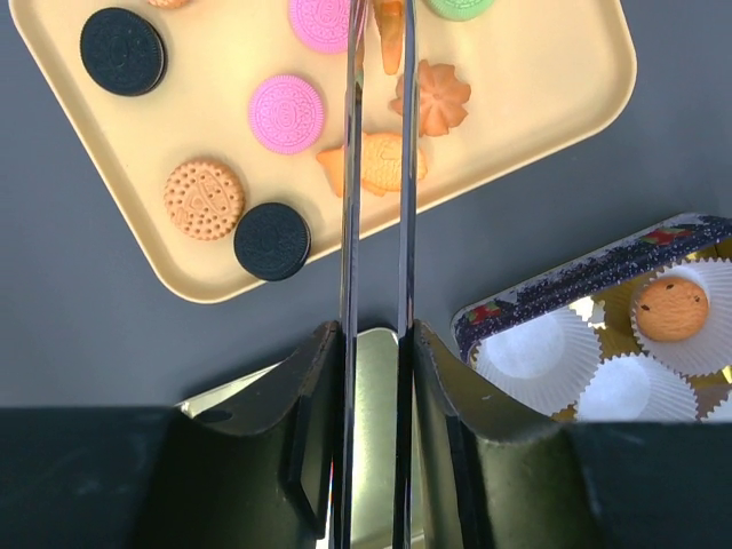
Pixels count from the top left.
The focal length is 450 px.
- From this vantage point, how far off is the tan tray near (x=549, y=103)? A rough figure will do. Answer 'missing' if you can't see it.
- 26 cm.
